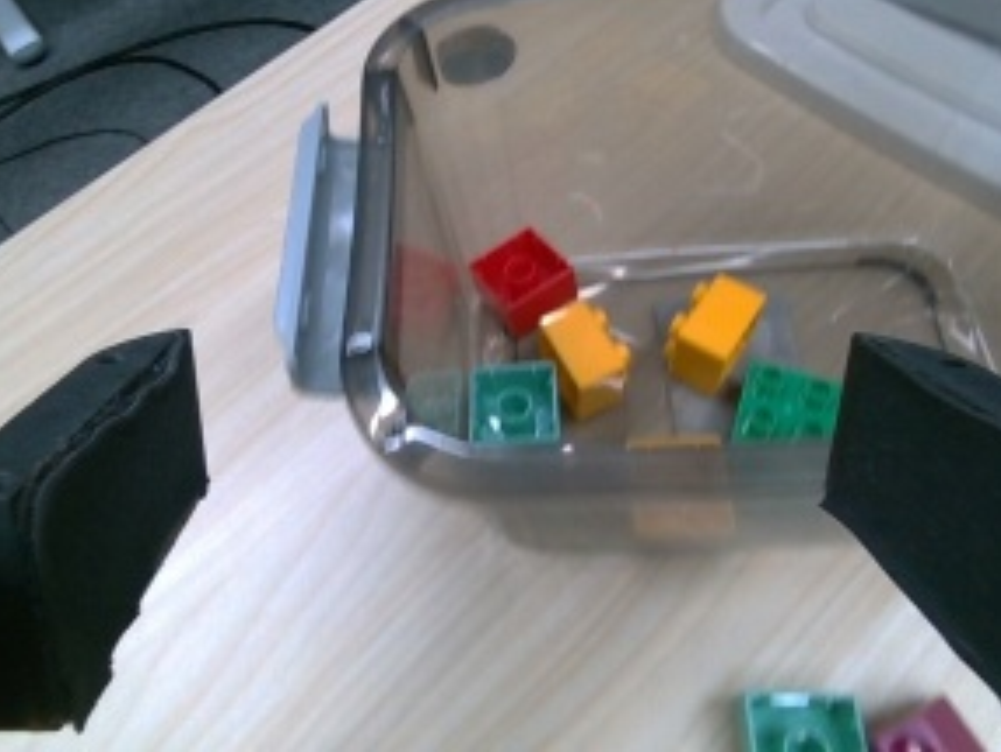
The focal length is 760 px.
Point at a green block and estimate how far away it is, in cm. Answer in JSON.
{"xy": [778, 718], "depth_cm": 22.7}
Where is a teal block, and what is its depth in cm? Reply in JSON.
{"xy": [789, 396], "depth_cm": 26.5}
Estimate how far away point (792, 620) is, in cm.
25.3
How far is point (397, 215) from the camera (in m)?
0.205
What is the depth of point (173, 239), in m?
0.373
